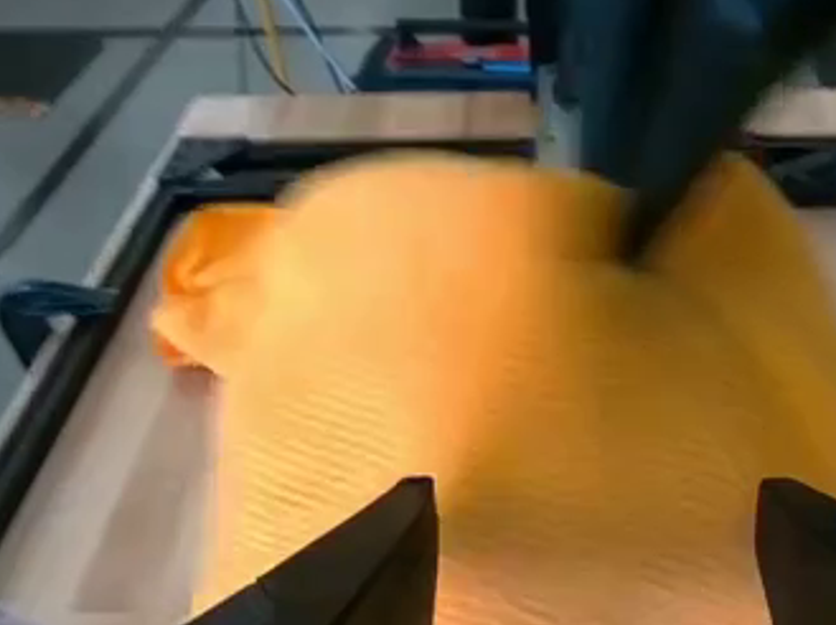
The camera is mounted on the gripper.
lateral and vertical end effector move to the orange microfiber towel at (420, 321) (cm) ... 2.7 left, 1.8 up
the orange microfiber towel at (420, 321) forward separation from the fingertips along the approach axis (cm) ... 2.7
